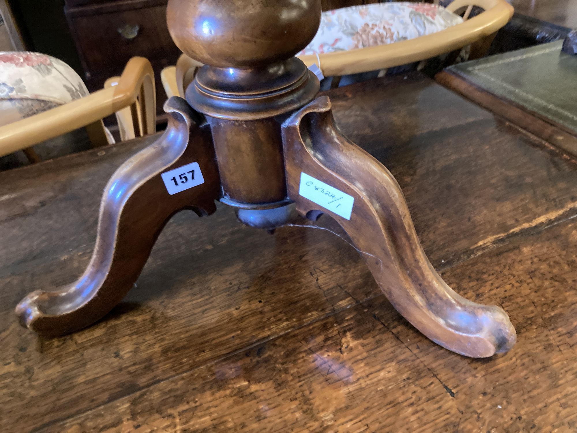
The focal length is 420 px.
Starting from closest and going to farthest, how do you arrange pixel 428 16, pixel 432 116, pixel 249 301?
pixel 249 301
pixel 432 116
pixel 428 16

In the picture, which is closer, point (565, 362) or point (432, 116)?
point (565, 362)

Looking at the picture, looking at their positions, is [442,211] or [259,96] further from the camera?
[442,211]

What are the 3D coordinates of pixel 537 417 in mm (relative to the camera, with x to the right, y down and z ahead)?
(218, 176, 371)

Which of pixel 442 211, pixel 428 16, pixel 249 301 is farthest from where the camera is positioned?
pixel 428 16

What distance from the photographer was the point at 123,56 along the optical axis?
1.64 m

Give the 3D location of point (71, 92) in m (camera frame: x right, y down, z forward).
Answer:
(-0.46, -0.26, 0.90)

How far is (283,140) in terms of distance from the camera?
413 millimetres

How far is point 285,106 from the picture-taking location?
39 centimetres

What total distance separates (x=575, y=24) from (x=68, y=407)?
56.2 inches

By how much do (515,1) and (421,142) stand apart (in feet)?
3.61

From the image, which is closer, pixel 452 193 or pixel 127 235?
pixel 127 235

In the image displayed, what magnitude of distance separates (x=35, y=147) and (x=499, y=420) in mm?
937

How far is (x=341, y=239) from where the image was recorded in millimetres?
565

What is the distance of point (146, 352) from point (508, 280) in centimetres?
41

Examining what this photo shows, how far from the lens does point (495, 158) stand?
68 centimetres

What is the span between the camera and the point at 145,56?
167 cm

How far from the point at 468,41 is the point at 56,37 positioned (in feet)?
6.09

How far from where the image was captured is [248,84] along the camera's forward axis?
38cm

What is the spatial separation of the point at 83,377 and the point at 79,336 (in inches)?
2.2

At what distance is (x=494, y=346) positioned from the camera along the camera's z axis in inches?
15.5

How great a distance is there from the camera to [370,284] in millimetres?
500

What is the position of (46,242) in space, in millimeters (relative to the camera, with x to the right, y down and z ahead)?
(-329, 36, 575)
